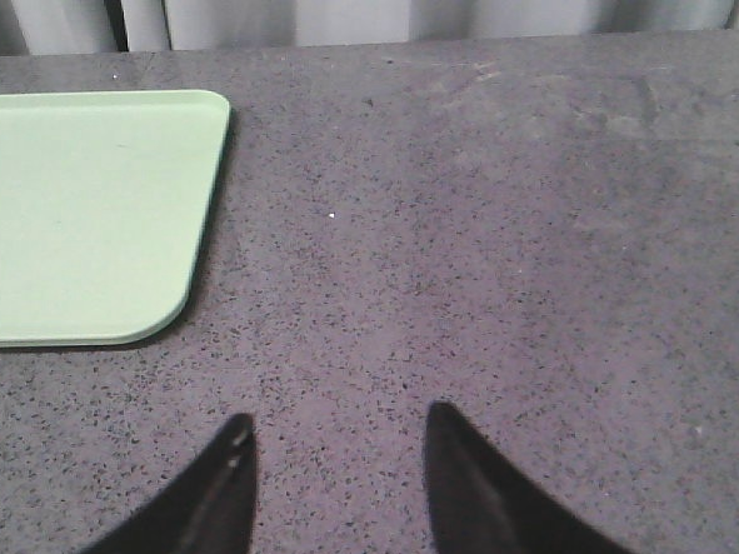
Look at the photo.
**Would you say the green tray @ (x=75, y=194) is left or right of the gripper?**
left

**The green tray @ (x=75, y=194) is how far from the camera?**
43 cm

